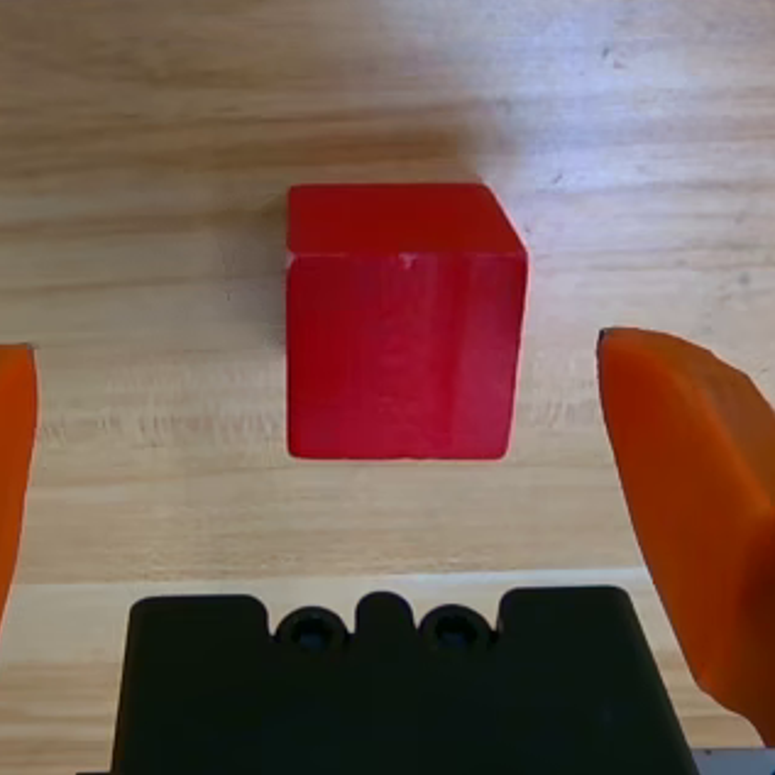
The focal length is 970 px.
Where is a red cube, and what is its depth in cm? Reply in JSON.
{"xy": [404, 272], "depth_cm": 15.6}
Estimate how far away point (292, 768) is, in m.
0.066
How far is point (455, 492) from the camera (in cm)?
22.5
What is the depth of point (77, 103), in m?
0.189
